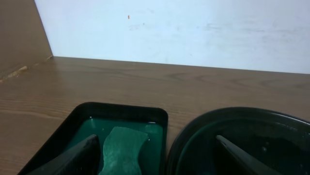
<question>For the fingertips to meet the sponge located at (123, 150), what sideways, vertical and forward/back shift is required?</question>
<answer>Left: 5.1 centimetres / down: 12.8 centimetres / forward: 11.0 centimetres.</answer>
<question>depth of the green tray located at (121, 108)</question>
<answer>33.7 centimetres.</answer>
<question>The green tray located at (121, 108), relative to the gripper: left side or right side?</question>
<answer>Left.</answer>
